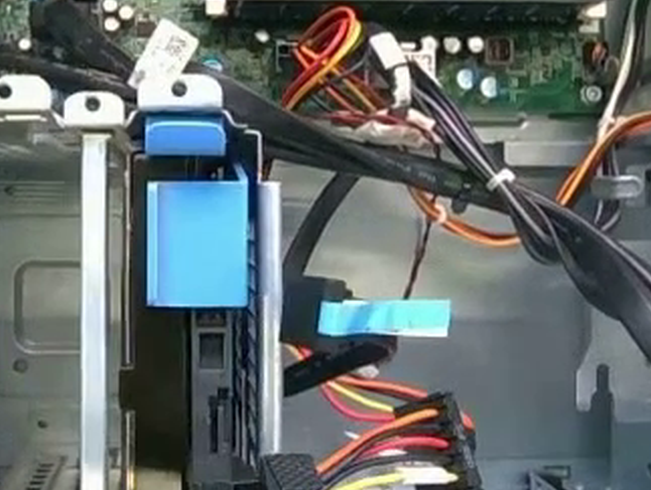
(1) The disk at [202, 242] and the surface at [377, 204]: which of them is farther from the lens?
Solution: The surface at [377, 204].
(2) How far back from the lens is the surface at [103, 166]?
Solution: 0.162 m.
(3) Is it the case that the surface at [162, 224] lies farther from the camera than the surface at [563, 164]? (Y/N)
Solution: N.
